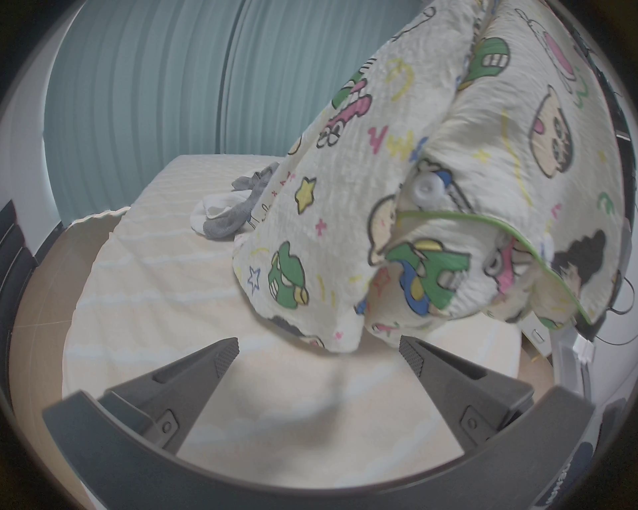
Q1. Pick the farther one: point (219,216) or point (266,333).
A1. point (219,216)

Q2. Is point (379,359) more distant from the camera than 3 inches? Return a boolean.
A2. true

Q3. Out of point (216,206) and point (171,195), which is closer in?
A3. point (216,206)

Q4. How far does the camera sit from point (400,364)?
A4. approx. 6.3 inches

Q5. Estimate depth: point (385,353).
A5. approx. 6.7 inches

